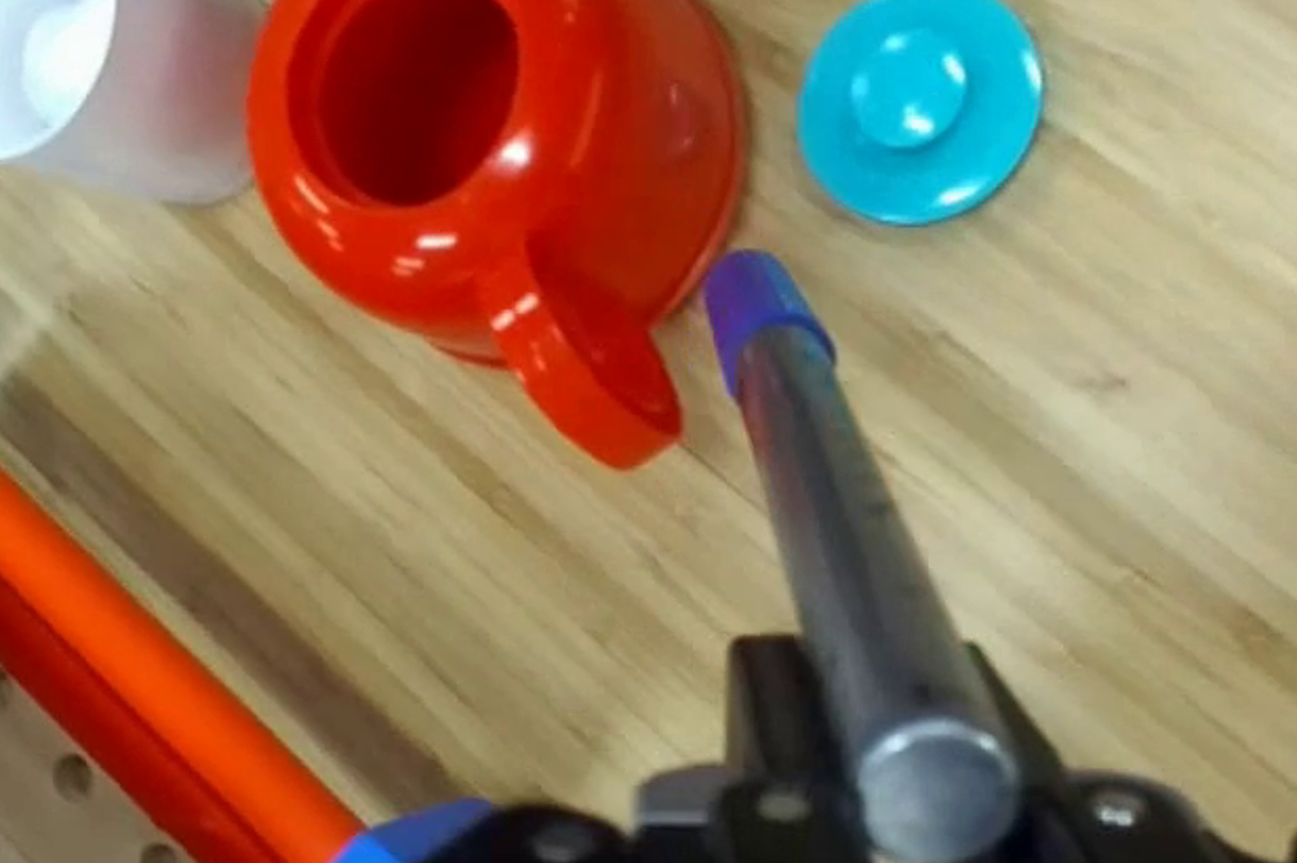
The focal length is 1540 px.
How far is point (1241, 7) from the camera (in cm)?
34.8
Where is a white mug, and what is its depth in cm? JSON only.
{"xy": [150, 89], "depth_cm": 37.9}
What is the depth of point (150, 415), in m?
0.466
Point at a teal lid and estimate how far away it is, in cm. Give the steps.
Pixel: (919, 99)
Endpoints: (796, 104), (1043, 104)
Apparent size = 1043 − 796 = 247 px
Physical size ≈ 5.8 cm
Depth = focal length × physical size ÷ apparent size = 1540 × 5.8 ÷ 247 = 36.2 cm
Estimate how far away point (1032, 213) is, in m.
0.365
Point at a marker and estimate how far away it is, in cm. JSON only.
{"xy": [855, 531], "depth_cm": 17.2}
